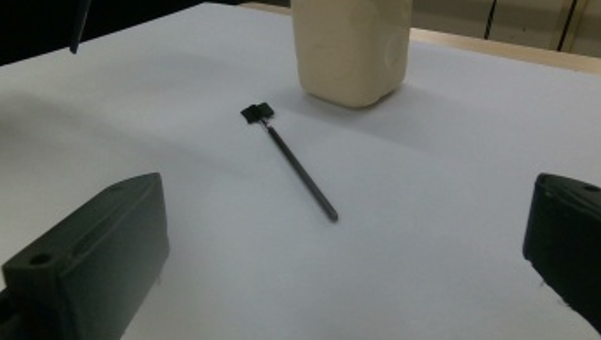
[request] How far back from the lens is the cup at 349,27?
[reply] That's 11.1 in.
[request] Are the camera and the thin black applicator at 291,159 separated by more than 5 in? Return a boolean.
[reply] True
[request] What's the z-distance of point 438,203 from the camera?
[reply] The camera is 9.2 in from point 438,203.
[request] how far the thin black applicator at 291,159 from the cup at 349,27
[reply] approx 4.3 in
[request] Is point 406,0 less than 4.9 in out from the lens? Return a boolean.
[reply] False
[request] whether point 485,271 is farther from the viewer than point 283,170
Return a boolean.
[reply] False
[request] Say the depth of point 316,67.
[reply] It's about 12.9 in away.
